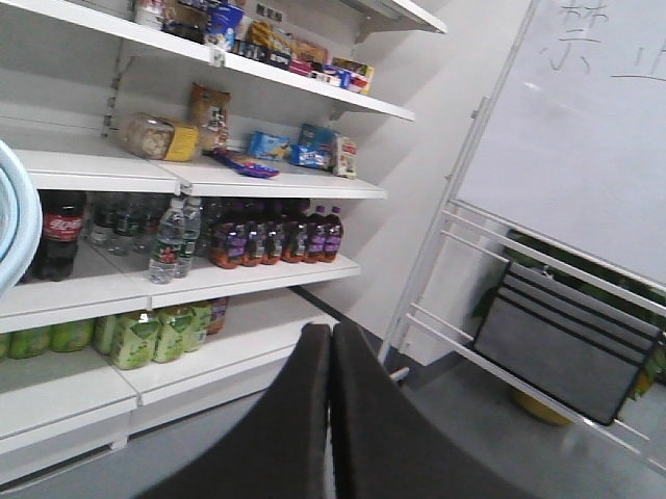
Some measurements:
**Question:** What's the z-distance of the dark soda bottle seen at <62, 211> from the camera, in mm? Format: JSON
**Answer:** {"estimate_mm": 1131}

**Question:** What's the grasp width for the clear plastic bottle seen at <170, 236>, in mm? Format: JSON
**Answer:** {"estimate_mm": 62}

